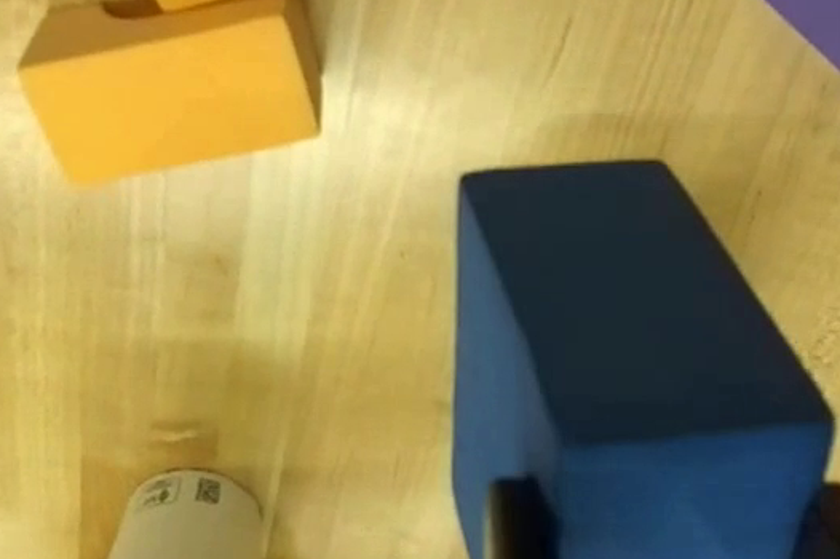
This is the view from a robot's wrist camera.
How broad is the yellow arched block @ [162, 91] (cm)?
About 4.0 cm.
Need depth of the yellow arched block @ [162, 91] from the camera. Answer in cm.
Approximately 32.4 cm.
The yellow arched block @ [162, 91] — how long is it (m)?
That's around 0.080 m.
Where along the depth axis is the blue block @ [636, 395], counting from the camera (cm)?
Close to 15.7 cm.
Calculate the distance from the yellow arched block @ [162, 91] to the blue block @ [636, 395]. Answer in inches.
Close to 8.6 in.
